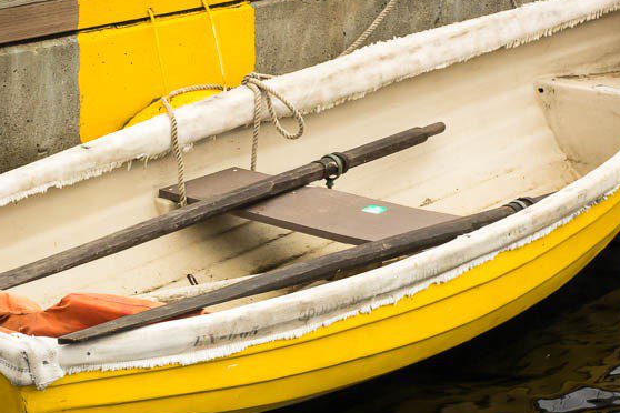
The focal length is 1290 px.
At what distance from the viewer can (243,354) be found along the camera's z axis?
4.17m

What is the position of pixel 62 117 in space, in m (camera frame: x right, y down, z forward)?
(-1.11, -0.40, 5.76)

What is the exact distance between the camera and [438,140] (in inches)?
245

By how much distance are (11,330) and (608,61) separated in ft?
12.8

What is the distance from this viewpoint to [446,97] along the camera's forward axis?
6.26m

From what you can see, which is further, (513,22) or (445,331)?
(513,22)

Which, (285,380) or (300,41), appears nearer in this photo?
(285,380)

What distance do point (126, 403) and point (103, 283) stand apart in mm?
1092

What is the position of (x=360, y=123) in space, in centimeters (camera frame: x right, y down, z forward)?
(23, -38, 598)

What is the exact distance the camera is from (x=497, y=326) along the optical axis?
17.9 feet

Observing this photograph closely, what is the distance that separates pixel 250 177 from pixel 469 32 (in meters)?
1.42

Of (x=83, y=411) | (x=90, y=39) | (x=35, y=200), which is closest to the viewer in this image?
(x=83, y=411)

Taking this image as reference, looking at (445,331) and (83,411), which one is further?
(445,331)

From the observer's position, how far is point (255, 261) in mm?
5393

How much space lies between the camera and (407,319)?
15.2 ft

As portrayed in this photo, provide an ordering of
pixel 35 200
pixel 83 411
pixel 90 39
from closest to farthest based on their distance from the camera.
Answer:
1. pixel 83 411
2. pixel 35 200
3. pixel 90 39

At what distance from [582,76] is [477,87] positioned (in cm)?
71

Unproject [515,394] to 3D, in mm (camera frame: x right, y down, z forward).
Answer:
(789, 726, 4986)

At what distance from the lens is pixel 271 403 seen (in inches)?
175

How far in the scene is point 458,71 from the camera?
20.6 ft

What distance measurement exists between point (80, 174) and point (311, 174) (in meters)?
1.03

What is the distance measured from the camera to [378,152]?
5.66m

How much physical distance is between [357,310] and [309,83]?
1.50m
